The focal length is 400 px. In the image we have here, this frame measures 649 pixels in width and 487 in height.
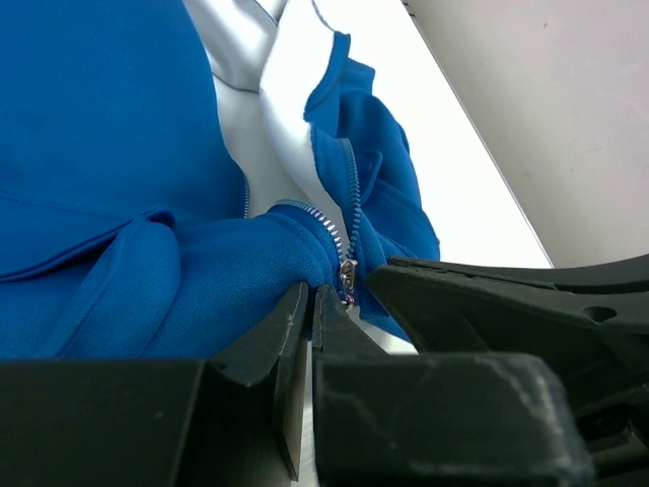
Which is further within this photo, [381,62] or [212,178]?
[381,62]

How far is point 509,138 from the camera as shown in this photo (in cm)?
69.2

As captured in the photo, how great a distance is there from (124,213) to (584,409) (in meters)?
0.265

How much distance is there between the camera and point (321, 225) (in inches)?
6.25

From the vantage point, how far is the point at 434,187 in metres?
0.526

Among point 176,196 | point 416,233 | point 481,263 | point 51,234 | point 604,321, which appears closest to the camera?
point 604,321

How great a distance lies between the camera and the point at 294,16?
0.420m

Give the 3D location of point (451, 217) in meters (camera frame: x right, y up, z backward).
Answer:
(0.163, 0.041, -0.517)

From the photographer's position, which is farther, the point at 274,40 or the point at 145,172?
the point at 274,40

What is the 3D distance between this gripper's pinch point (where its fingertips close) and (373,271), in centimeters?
2.9

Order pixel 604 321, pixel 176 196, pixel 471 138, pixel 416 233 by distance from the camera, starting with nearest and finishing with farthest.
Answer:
pixel 604 321
pixel 176 196
pixel 416 233
pixel 471 138

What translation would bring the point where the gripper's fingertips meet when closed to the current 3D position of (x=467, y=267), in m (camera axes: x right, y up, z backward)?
(0.064, 0.009, -0.014)

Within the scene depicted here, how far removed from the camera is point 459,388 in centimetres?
3.2

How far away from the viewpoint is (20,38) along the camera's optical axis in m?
0.254

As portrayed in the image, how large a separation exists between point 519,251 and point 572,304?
0.490 m

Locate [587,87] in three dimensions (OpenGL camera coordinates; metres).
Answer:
(0.394, 0.244, -0.591)

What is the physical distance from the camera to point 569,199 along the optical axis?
637 millimetres

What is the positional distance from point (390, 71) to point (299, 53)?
0.278 m

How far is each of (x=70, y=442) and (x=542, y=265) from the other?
2.189 feet

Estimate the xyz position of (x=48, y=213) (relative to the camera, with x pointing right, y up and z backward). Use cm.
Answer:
(-16.7, 2.1, -23.4)

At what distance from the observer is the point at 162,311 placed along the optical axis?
148 millimetres

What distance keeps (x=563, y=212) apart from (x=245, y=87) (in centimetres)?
54.3

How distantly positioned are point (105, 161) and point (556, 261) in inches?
26.75

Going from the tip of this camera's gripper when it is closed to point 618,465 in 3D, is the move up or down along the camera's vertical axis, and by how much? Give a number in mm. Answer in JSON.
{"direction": "down", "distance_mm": 49}

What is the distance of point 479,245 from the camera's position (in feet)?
1.723

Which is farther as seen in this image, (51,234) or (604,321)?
(51,234)

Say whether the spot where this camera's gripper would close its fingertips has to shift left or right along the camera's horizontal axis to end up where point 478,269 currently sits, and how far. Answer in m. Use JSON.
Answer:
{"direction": "right", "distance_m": 0.067}
